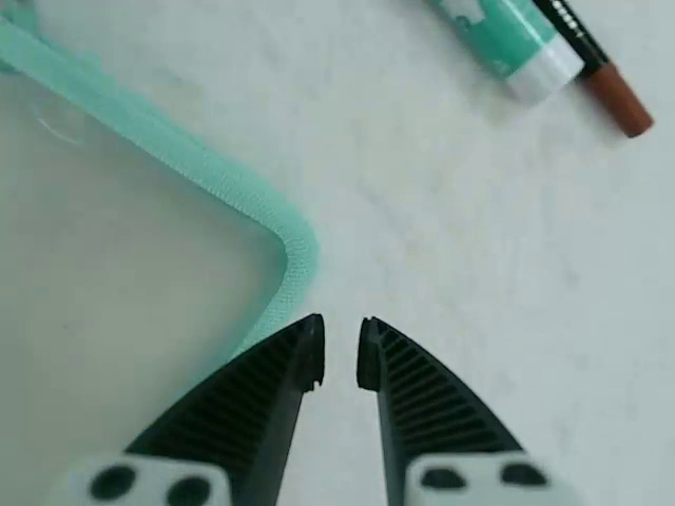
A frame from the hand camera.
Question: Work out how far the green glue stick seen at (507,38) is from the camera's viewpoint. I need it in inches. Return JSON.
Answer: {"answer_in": 5.7}

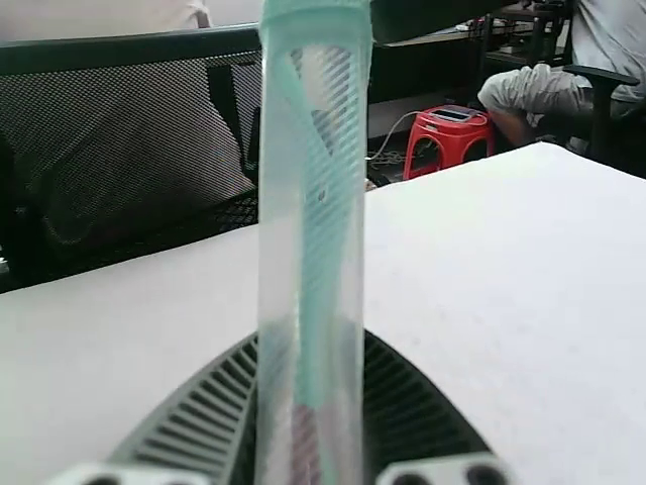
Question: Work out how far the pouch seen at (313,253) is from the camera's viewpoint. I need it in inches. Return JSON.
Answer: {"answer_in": 5.3}

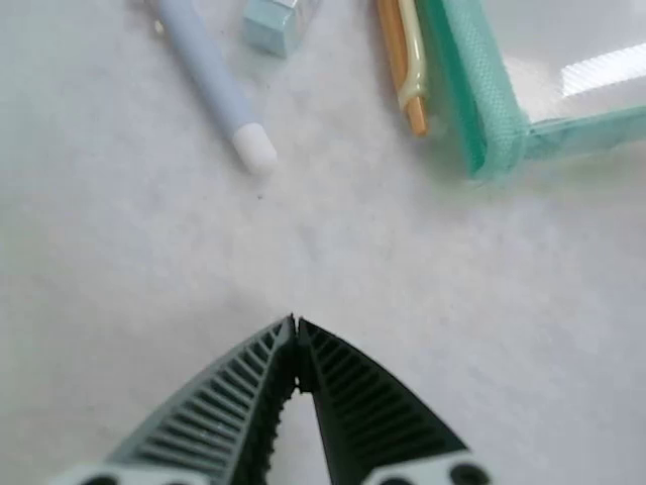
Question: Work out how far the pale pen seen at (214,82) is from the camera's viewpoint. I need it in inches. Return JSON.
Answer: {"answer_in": 7.0}

